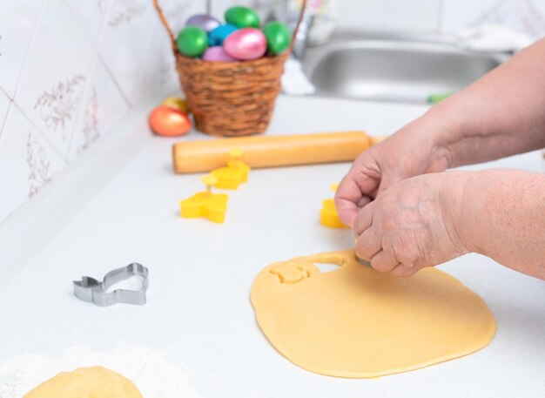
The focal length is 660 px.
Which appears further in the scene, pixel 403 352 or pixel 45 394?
pixel 403 352

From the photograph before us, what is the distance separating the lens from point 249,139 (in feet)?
3.45

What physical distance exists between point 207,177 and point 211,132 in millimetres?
266

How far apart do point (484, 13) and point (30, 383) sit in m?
1.84

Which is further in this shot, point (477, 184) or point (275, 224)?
point (275, 224)

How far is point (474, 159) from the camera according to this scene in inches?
36.9

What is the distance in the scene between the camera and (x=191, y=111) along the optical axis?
3.97ft

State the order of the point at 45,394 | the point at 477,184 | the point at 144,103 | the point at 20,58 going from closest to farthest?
the point at 45,394 → the point at 477,184 → the point at 20,58 → the point at 144,103

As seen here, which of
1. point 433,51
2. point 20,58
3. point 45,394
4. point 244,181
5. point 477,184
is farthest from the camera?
point 433,51

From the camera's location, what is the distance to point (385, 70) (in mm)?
1950

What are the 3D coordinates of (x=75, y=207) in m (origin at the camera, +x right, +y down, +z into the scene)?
(-0.27, 0.01, 0.91)

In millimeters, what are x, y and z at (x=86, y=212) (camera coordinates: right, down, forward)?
(-255, 19, 907)

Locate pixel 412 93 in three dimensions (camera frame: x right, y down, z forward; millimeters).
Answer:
(405, -305, 1917)

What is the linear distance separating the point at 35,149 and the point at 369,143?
0.53 metres

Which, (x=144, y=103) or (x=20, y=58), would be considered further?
(x=144, y=103)

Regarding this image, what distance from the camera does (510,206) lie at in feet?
2.04

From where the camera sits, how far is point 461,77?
1880 mm

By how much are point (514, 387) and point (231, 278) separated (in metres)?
0.33

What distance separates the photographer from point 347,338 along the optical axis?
0.68 metres

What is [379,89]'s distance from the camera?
6.32ft

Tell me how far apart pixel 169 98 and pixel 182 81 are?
9cm

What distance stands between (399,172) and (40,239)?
462 millimetres

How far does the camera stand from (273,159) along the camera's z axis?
1051 mm
